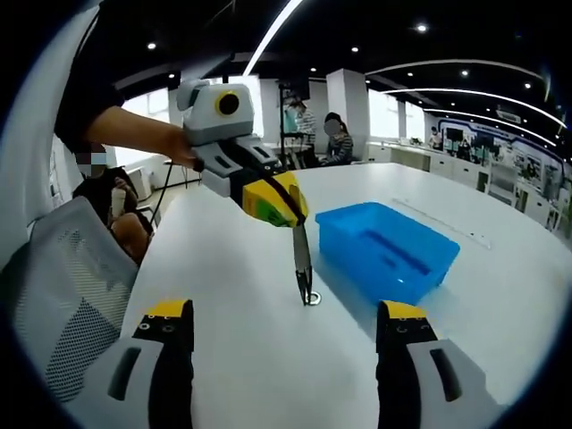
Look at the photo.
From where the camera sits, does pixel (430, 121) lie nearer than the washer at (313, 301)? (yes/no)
no
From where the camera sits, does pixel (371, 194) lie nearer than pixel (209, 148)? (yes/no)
no
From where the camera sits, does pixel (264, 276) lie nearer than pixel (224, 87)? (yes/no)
no
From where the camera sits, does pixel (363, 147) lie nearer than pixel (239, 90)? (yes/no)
no
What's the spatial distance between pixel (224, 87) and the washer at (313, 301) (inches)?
9.4
